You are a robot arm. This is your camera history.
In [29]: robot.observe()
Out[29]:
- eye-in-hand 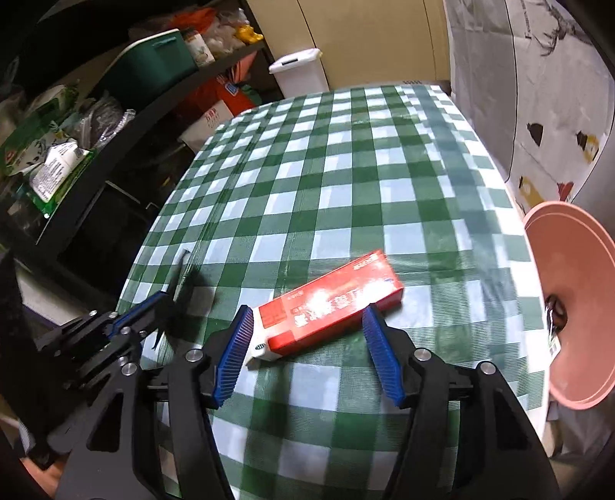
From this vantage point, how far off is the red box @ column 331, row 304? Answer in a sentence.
The scene depth at the red box @ column 331, row 304 is 142 mm.
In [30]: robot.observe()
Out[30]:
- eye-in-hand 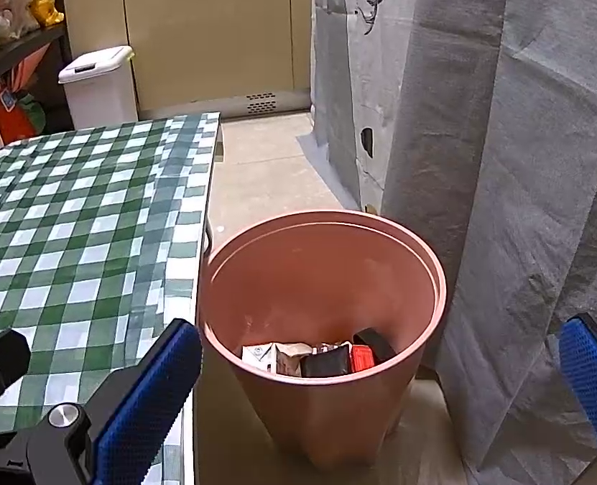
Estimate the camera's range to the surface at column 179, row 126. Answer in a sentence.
Judging by eye, the surface at column 179, row 126 is 694 mm from the camera.
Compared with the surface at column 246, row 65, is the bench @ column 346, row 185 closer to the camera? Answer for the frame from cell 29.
Yes.
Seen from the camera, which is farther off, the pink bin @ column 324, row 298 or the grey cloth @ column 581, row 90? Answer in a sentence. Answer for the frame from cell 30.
Between the pink bin @ column 324, row 298 and the grey cloth @ column 581, row 90, the one lying at greater depth is the pink bin.
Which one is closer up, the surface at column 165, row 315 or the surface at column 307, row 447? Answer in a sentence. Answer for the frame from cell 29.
Out of the surface at column 165, row 315 and the surface at column 307, row 447, closest to the camera is the surface at column 307, row 447.
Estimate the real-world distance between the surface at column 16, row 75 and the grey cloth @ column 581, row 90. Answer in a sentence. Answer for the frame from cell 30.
The actual distance between the surface at column 16, row 75 and the grey cloth @ column 581, row 90 is close to 1200 mm.
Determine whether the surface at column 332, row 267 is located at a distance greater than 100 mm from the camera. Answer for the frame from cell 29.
Yes.
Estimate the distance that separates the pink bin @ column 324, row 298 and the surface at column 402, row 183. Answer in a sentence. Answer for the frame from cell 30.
As the crow flies, the pink bin @ column 324, row 298 to the surface at column 402, row 183 is 185 mm.
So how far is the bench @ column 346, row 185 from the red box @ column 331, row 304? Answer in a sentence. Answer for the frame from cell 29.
The actual distance between the bench @ column 346, row 185 and the red box @ column 331, row 304 is close to 137 mm.
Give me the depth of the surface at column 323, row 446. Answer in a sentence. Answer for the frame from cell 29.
The z-distance from the camera to the surface at column 323, row 446 is 112 mm.
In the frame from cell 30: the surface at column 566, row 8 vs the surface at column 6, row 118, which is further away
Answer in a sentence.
For the surface at column 566, row 8 versus the surface at column 6, row 118, the deeper object is the surface at column 6, row 118.
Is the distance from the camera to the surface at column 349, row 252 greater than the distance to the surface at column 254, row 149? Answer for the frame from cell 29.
No.
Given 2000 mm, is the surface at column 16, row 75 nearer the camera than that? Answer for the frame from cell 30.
Yes.
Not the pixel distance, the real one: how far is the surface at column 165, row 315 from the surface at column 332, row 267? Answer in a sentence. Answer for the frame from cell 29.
The 3D distance between the surface at column 165, row 315 and the surface at column 332, row 267 comes to 137 mm.
